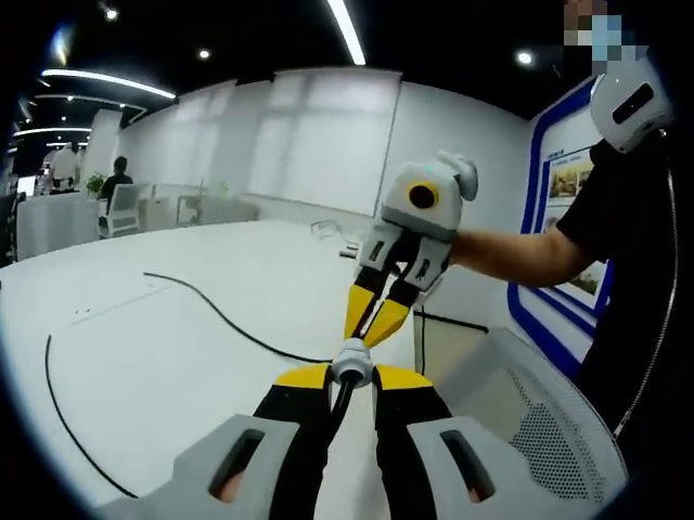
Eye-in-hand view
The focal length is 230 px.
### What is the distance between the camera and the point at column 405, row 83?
6.9 ft

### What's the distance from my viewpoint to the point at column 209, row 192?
9.6 ft

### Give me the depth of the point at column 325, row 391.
0.3 ft

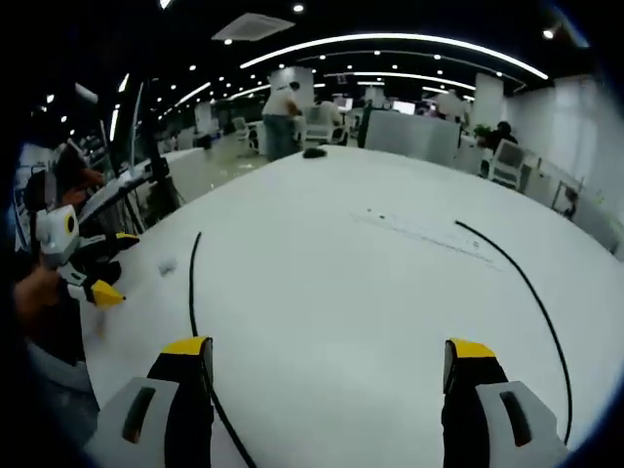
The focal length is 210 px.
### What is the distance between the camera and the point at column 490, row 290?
0.8 ft

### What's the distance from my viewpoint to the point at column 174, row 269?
1.0 ft

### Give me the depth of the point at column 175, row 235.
1.3 ft

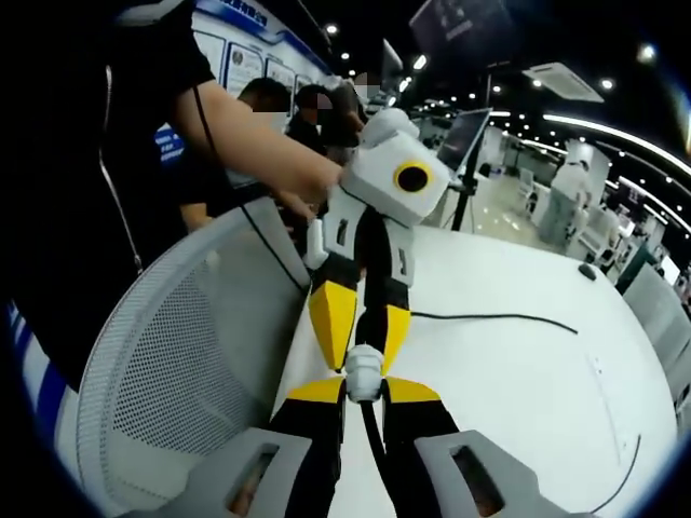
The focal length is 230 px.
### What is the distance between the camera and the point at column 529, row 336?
1.0 ft

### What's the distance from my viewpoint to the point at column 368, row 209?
0.6 ft

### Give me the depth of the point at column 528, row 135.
12.6 ft

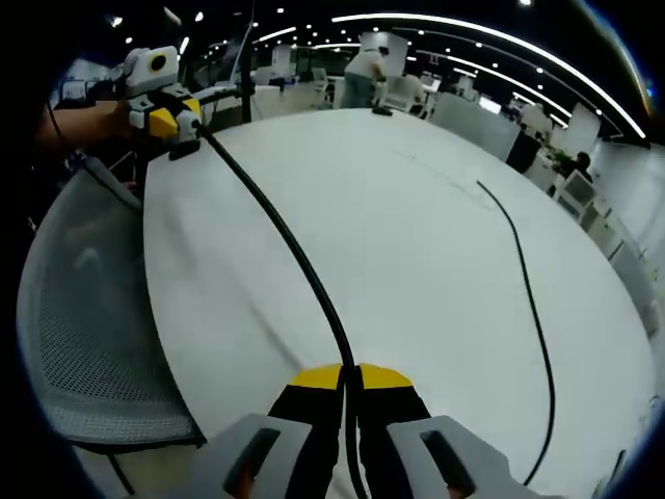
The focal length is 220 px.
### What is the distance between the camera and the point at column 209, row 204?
1.0 ft

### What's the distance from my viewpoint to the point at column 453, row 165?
1.7 ft

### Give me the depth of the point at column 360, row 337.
0.6 ft

